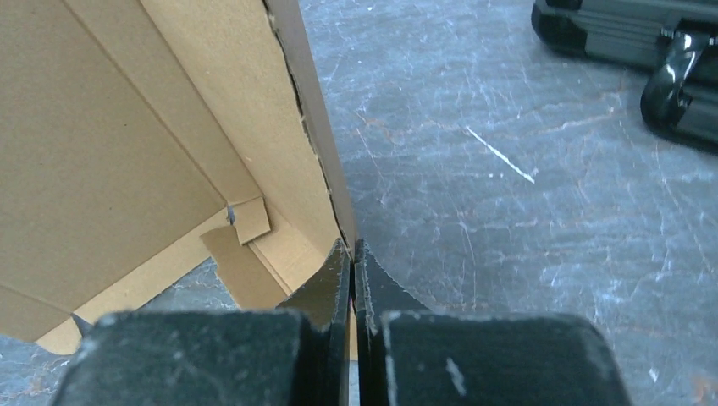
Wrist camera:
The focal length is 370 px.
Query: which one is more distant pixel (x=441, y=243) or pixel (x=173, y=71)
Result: pixel (x=441, y=243)
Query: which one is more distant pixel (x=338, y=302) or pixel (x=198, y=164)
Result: pixel (x=198, y=164)
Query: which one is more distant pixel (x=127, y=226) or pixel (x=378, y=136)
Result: pixel (x=378, y=136)
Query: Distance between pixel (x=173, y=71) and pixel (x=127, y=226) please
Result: 0.105 meters
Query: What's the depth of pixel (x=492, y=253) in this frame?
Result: 0.224 meters
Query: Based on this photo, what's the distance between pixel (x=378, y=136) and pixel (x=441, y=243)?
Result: 0.109 meters
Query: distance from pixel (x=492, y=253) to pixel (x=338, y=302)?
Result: 0.165 meters
